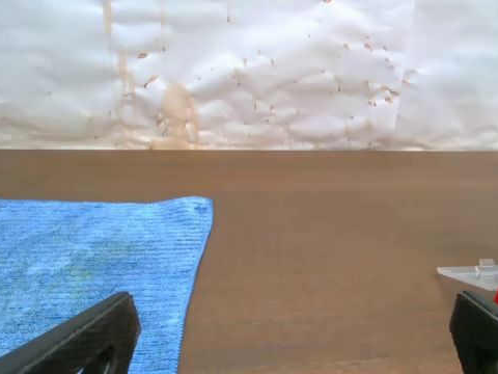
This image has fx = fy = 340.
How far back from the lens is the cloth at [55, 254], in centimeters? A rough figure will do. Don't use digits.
thirty-six centimetres

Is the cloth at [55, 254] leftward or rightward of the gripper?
left

